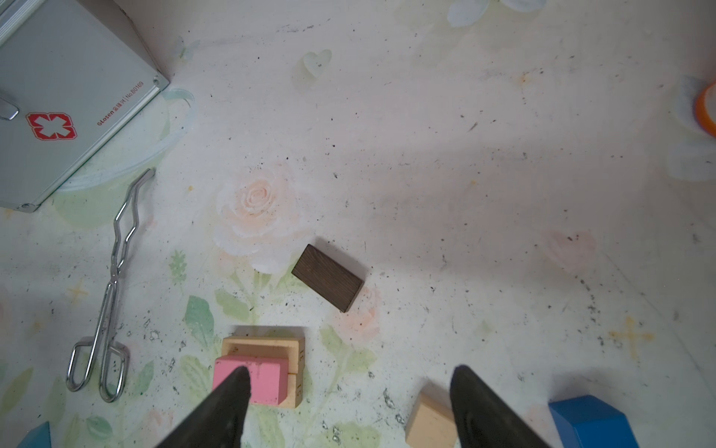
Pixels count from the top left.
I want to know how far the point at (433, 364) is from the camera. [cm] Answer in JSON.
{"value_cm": 20.2}
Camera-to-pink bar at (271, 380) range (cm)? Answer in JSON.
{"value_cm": 19.7}
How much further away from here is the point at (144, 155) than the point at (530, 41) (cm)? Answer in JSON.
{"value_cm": 7.9}
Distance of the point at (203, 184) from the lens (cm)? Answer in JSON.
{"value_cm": 28.4}
